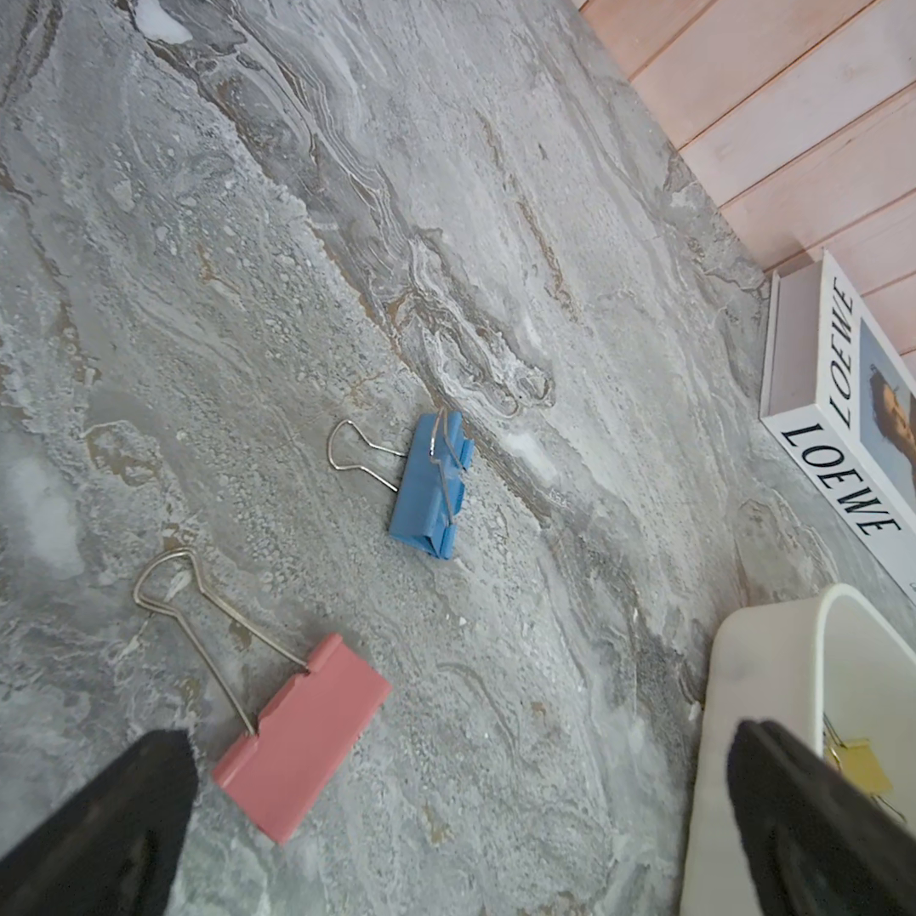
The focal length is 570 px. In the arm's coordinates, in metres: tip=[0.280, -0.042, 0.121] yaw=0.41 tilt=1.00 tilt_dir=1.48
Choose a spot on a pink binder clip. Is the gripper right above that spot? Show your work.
Pink binder clip: at (274, 772)
Going straight down, the gripper lands at: (250, 702)
Error right in the picture ≈ 0.005 m
Error up in the picture ≈ -0.016 m
Picture right, in the arm's axes = (cos(yaw), sin(yaw)) = (cos(0.41), sin(0.41)) = (0.917, 0.399)
Picture up, in the arm's axes = (-sin(yaw), cos(yaw)) = (-0.399, 0.917)
Move = error right × picture right + error up × picture up = 0.005 × (0.917, 0.399) + (-0.016) × (-0.399, 0.917) = (0.011, -0.013) m
New position = tip + move = (0.280, -0.042) + (0.011, -0.013) = (0.291, -0.055) m
Length of the move = √(0.011² + (-0.013)²) = 0.017 m
Lined up (within 0.02 m)? 0.017 < 0.02, so yes
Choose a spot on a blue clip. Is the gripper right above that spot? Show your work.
Blue clip: at (438, 457)
Going straight down, the gripper lands at: (250, 702)
Error right in the picture ≈ 0.056 m
Error up in the picture ≈ 0.080 m
Picture right, in the arm's axes = (cos(yaw), sin(yaw)) = (cos(0.41), sin(0.41)) = (0.917, 0.399)
Picture up, in the arm's axes = (-sin(yaw), cos(yaw)) = (-0.399, 0.917)
Move = error right × picture right + error up × picture up = 0.056 × (0.917, 0.399) + 0.080 × (-0.399, 0.917) = (0.019, 0.096) m
New position = tip + move = (0.280, -0.042) + (0.019, 0.096) = (0.299, 0.054) m
Length of the move = √(0.019² + 0.096²) = 0.098 m
Lined up (within 0.02 m)? 0.098 ≥ 0.02, so no
